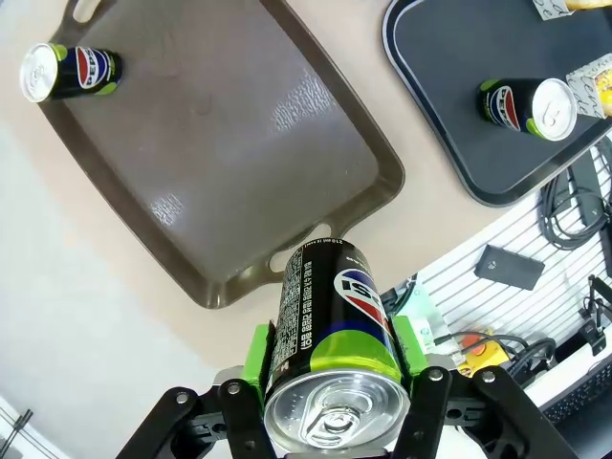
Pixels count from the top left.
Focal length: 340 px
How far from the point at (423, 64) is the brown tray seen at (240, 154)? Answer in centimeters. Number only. 21.4
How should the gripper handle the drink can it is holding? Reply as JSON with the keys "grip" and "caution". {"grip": "hold it by the sides with gentle, even pressure", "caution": "do not squeeze hard, because the thin metal can dent or burst"}
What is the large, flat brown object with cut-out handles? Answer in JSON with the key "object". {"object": "serving tray"}
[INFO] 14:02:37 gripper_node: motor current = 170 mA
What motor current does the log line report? 170 mA
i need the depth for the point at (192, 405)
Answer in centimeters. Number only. 9.2
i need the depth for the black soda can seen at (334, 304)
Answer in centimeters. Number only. 12.5
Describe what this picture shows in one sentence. A gripper with green pads holds a black Pepsi can above a table with a brown tray and a dark tray, with two more cans and some food in patterned boxes nearby.
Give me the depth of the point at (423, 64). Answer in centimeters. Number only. 30.9
